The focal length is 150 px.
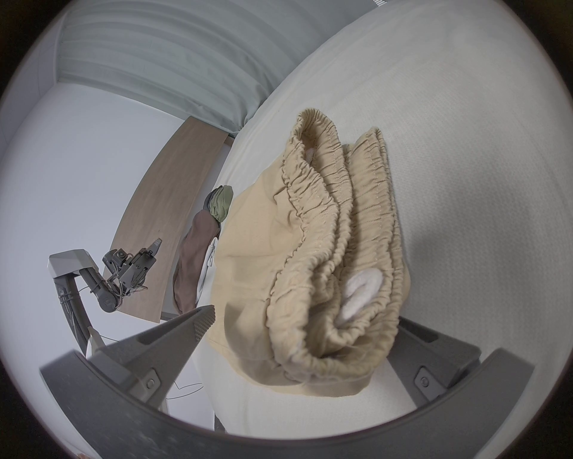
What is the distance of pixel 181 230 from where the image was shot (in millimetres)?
834

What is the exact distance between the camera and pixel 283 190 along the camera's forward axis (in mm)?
105

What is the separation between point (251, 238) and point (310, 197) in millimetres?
96

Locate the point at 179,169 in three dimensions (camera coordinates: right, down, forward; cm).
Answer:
(-73.2, -41.7, 90.0)

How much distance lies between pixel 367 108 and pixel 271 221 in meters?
0.15

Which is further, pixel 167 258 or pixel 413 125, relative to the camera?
pixel 167 258

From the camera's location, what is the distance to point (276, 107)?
18.10 inches

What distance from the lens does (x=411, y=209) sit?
7.4 centimetres

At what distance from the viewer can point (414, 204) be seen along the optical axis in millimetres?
74

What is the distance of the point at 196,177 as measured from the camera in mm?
963

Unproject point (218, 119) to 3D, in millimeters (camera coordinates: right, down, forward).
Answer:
(-571, -929, 1076)

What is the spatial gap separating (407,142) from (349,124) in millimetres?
76

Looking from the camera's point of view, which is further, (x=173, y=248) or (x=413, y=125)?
(x=173, y=248)

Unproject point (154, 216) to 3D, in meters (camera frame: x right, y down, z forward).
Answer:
(-0.787, -0.079, 0.754)

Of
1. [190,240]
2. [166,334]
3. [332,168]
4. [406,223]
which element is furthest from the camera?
[190,240]

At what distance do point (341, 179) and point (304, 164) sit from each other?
0.02 metres

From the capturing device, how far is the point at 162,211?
31.02 inches

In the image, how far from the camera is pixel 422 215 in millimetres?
69

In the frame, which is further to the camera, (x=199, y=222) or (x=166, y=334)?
(x=199, y=222)

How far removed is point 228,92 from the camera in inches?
34.06

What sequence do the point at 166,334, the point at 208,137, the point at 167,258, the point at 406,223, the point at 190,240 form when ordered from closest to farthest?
1. the point at 166,334
2. the point at 406,223
3. the point at 190,240
4. the point at 167,258
5. the point at 208,137

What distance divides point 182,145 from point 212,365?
1304 millimetres

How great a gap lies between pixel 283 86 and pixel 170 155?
86.6 centimetres
